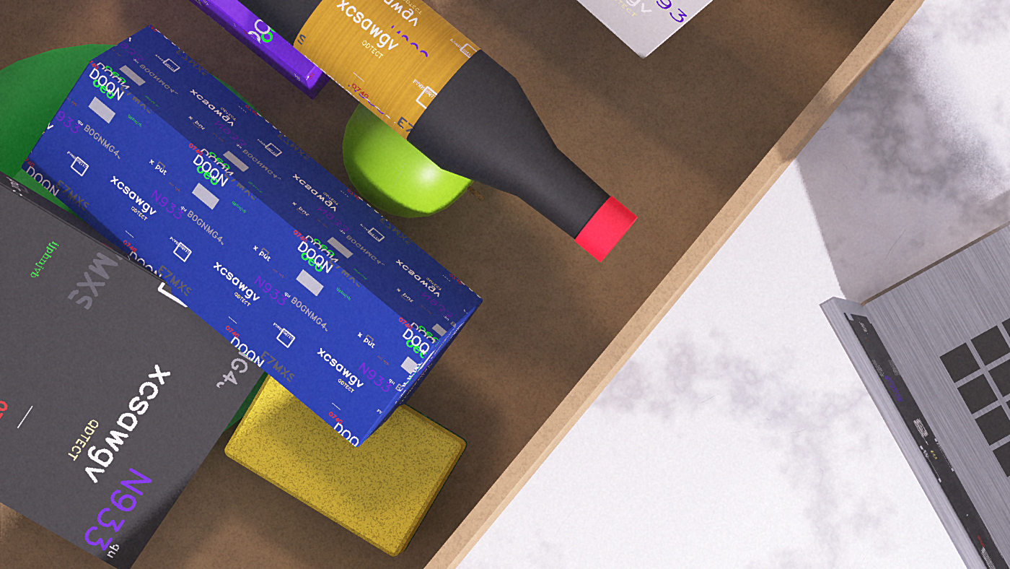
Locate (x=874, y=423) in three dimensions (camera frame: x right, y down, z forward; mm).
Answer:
(198, 74, 2027)

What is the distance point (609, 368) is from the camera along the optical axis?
191.0cm

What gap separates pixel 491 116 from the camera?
6.262 ft

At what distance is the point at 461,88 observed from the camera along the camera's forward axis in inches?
75.12

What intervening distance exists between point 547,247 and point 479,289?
43 millimetres

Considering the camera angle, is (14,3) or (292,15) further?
(14,3)

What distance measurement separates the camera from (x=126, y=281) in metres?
1.942

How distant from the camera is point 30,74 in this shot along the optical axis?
2029mm

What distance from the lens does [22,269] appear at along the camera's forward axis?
1929 millimetres

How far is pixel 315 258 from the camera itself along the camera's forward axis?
1.912 meters

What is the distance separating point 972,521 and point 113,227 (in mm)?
462

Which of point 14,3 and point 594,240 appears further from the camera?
point 14,3

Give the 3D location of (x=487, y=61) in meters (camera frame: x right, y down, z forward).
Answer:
(-0.009, -0.113, 1.923)

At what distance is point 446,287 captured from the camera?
195.2cm

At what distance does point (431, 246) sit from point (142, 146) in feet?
0.613

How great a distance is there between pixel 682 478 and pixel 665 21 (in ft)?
0.828

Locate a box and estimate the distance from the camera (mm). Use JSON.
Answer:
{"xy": [251, 232], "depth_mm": 1921}
